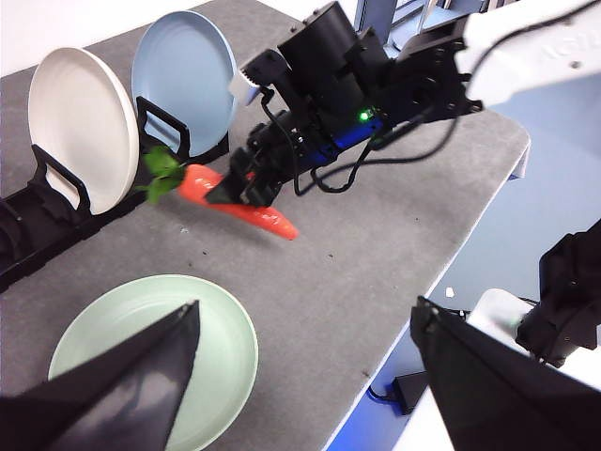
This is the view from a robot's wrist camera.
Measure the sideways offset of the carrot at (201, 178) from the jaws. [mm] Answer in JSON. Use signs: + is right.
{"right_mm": -129}
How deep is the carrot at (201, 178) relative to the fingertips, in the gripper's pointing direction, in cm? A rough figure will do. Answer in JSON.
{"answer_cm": 39}
